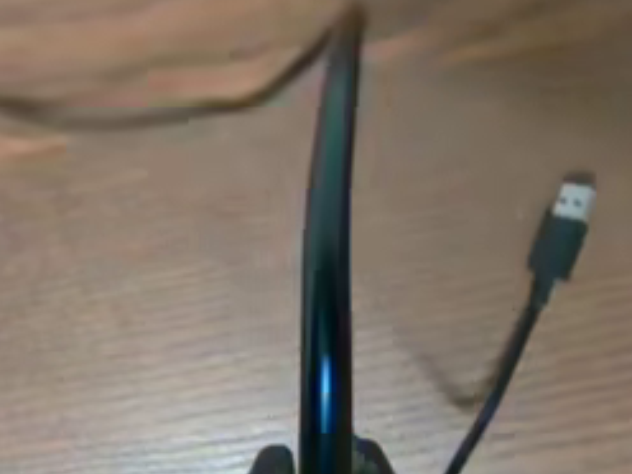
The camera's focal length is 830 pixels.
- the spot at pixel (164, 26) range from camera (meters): 0.313
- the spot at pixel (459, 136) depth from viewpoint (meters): 0.297
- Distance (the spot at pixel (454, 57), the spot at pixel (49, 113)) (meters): 0.154
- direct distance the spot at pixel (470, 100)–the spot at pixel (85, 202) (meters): 0.148
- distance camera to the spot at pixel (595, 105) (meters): 0.292
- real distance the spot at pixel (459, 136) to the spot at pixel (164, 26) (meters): 0.118
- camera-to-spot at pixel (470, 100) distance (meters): 0.298
